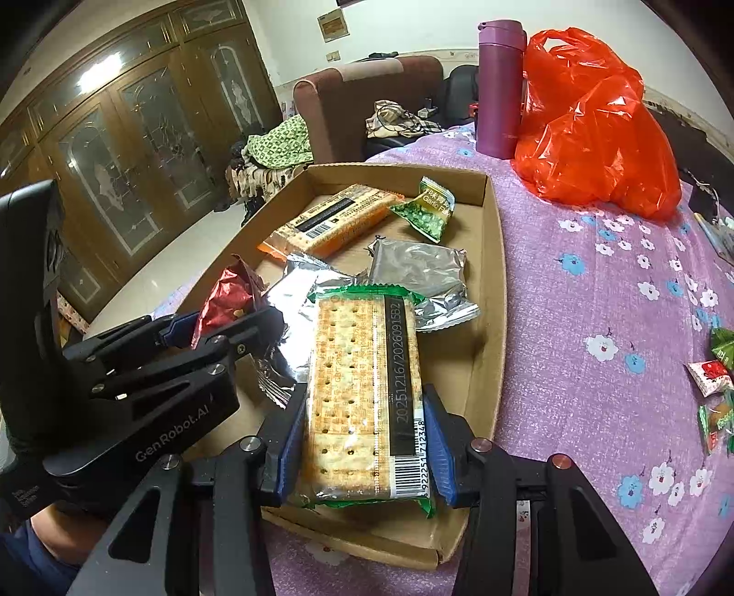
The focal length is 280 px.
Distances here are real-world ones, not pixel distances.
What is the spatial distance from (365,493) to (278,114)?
3554 mm

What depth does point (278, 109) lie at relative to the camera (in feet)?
8.185

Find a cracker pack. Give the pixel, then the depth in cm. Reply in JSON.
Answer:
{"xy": [363, 394], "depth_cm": 10.6}

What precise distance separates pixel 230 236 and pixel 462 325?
7.423ft

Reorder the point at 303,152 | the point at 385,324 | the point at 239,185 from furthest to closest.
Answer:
the point at 239,185 → the point at 303,152 → the point at 385,324

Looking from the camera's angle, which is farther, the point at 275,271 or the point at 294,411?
the point at 275,271

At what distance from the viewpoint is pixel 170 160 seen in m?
1.977

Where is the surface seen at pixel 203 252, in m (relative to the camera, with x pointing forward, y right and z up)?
(2.004, -1.300, 0.521)

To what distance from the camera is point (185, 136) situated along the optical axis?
1962 mm

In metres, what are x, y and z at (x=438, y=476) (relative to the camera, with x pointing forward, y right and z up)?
(0.076, 0.024, -0.050)

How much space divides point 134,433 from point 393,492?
0.281 feet

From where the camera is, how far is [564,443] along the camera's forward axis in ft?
0.376

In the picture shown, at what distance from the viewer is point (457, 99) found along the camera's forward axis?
3.783 feet

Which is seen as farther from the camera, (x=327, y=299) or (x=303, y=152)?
(x=303, y=152)

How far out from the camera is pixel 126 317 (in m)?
1.772

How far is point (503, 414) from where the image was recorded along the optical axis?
0.136m

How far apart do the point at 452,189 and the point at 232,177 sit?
95.08 inches

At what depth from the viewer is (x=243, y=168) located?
188.7cm
